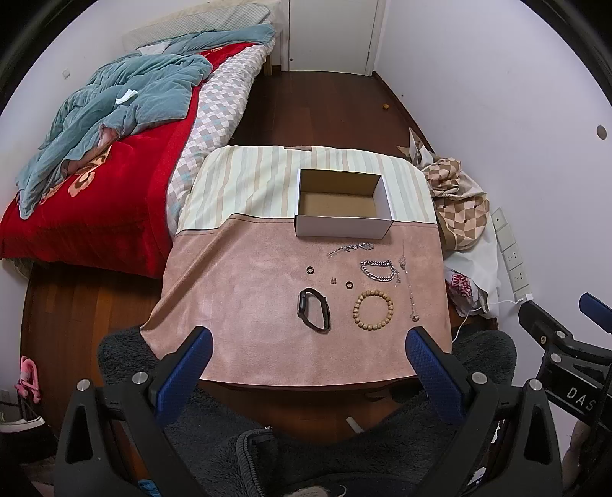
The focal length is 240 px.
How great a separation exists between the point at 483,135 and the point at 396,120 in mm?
863

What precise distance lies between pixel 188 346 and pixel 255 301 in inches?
12.40

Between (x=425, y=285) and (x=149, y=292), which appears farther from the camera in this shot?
(x=149, y=292)

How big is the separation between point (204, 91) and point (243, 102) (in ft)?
0.544

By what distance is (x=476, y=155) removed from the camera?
823mm

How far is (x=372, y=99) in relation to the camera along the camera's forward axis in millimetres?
1578

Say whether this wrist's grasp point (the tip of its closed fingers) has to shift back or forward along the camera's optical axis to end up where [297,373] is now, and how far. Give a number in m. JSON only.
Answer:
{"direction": "forward", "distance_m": 0.220}

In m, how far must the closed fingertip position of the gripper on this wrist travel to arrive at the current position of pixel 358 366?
0.283

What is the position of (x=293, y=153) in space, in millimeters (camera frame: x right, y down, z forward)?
(-35, -272, 557)

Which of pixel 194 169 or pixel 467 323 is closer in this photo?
pixel 194 169

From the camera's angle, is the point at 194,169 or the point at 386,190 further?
the point at 194,169

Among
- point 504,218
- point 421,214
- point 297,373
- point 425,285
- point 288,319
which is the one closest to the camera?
point 297,373

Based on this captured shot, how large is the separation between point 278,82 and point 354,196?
74.03 inches

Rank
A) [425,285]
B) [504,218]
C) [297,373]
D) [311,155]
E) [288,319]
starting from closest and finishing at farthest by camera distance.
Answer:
[297,373]
[288,319]
[425,285]
[311,155]
[504,218]

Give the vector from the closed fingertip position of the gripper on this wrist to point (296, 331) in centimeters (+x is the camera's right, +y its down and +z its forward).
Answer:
(-1.9, 8.6, 25.0)

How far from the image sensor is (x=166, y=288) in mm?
396

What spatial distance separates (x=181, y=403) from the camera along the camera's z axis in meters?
0.070

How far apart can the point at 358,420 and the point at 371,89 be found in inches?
93.80

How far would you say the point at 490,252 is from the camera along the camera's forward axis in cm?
74.5

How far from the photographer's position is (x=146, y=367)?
0.309m

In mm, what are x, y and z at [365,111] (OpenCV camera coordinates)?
(430, -1099, 1462)

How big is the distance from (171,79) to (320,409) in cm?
130.3

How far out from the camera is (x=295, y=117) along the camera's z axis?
1370mm

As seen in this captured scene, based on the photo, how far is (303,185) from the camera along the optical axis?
487 millimetres

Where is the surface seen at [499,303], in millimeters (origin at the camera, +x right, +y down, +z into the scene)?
(803, 186, 728)

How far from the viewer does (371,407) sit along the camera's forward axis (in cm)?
71.5

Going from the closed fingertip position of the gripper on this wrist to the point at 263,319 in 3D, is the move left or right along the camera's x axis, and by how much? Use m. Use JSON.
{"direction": "left", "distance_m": 0.075}
